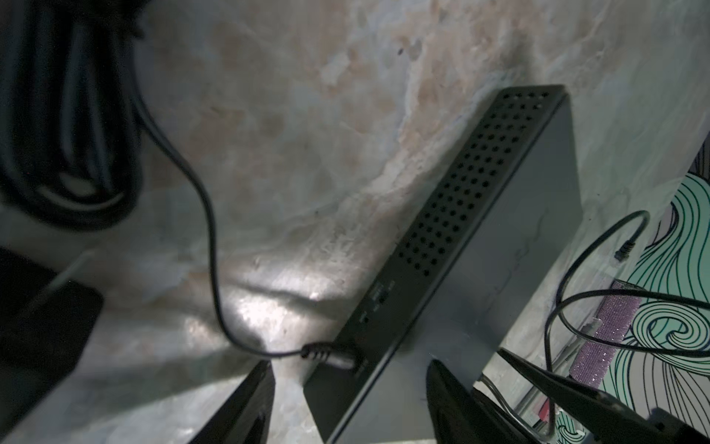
Measured left/right from the fingertips, the barrel connector located at x=326, y=355 sits 8 mm to the left.
In the tool frame, the barrel connector located at x=326, y=355's up/down displacement from the approach line is 5 mm up.
I can touch the thin lead located at x=209, y=215 with my fingertips by moving 38 mm to the left, 59 mm up and 3 mm forward.
The z-distance from the camera to the barrel connector located at x=326, y=355 is 94 mm.
